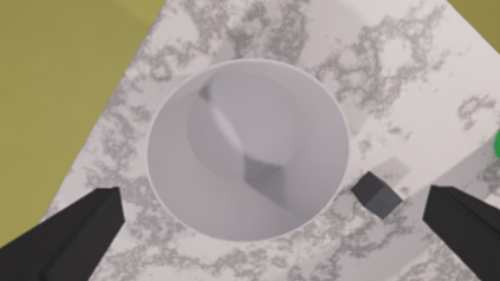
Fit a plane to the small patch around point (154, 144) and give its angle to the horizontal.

77 degrees

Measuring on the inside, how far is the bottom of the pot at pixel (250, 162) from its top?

3.4 in

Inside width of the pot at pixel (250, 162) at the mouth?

8.3 in

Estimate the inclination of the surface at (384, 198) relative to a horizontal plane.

0 degrees

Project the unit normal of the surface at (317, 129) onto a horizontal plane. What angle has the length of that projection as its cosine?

19 degrees

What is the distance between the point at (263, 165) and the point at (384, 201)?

7.0 in

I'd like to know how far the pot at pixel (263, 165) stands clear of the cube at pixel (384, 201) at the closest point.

3.9 in

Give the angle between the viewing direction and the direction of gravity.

25 degrees

